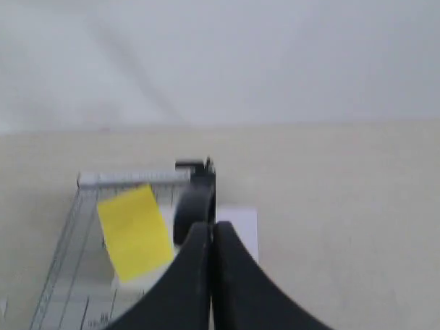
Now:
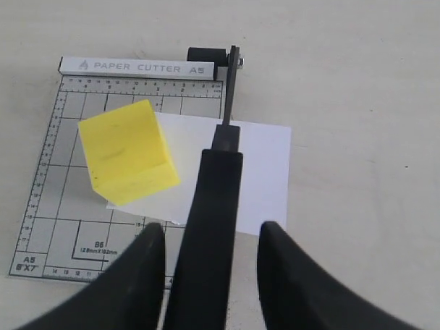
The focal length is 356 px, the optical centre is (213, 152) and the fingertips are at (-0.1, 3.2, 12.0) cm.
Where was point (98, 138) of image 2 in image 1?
[112, 214]
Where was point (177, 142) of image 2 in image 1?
[170, 227]
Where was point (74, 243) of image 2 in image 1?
[82, 320]
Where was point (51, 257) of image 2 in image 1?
out of view
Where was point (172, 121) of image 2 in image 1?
[165, 212]
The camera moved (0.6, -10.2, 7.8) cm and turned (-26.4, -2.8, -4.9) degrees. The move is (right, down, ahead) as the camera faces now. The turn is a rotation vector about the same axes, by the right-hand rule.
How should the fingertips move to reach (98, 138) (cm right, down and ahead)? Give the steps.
Same point in image 1: (112, 214)
Lens distortion: small
Without the rotation = (112, 214) rotated by (26.4, 2.8, 4.9) degrees = (130, 38)
Shift in y = 38 - 138 = -100 px
Pixels from centre = 38 - 152 = -114 px
Depth = (focal length · move down - pixels from centre · move ahead) / shift = (356 · (-10.2) - (-114) · 7.8) / (-100) = (-3631.2 - (-889.2)) / (-100) = -2742 / (-100) = 27.4 cm
Right of the camera = (x - centre x) · depth / focal length = (98 - 213) · 27.4 / 356 = -8.9 cm
Down from the camera = (y - centre y) · depth / focal length = (138 - 152) · 27.4 / 356 = -1.1 cm
Offset = (right, down, depth) - fingertips = (-8.9, -1.1, 27.4) - (-0.1, 3.2, 12.0) = (-8.8, -4.3, 15.4) cm
Between the fingers? no
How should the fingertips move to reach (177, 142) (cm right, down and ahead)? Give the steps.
Same point in image 1: (170, 227)
Lens distortion: small
Without the rotation = (170, 227) rotated by (26.4, 2.8, 4.9) degrees = (188, 57)
Shift in y = 57 - 142 = -85 px
Pixels from centre = 57 - 152 = -95 px
Depth = (focal length · move down - pixels from centre · move ahead) / shift = (356 · (-10.2) - (-95) · 7.8) / (-85) = (-3631.2 - (-741)) / (-85) = -2890.2 / (-85) = 34.0 cm
Right of the camera = (x - centre x) · depth / focal length = (177 - 213) · 34.0 / 356 = -3.4 cm
Down from the camera = (y - centre y) · depth / focal length = (142 - 152) · 34.0 / 356 = -1.0 cm
Offset = (right, down, depth) - fingertips = (-3.4, -1.0, 34.0) - (-0.1, 3.2, 12.0) = (-3.3, -4.2, 22.0) cm
Between the fingers? no
